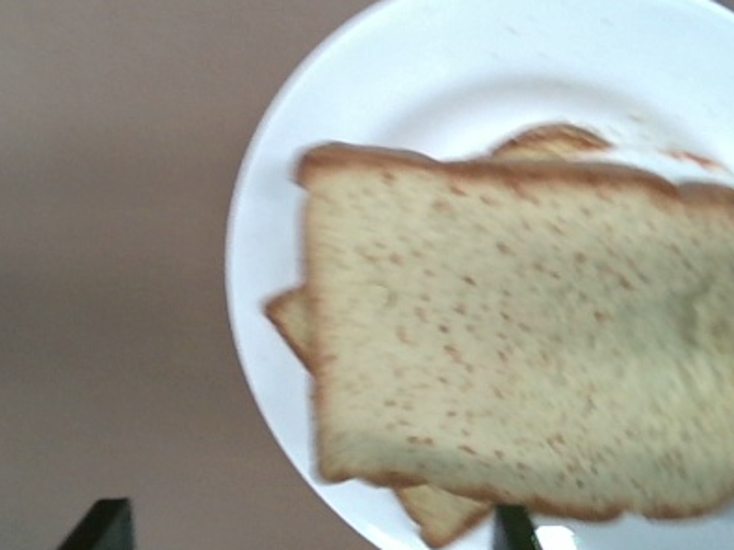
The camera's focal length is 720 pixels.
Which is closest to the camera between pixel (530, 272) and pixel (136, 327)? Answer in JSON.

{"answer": "pixel (530, 272)"}

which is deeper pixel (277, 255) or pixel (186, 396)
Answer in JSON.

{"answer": "pixel (186, 396)"}

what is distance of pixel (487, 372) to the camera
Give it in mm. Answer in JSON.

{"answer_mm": 207}

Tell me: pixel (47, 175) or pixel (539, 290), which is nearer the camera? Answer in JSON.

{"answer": "pixel (539, 290)"}

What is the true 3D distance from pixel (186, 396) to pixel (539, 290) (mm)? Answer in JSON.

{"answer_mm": 212}

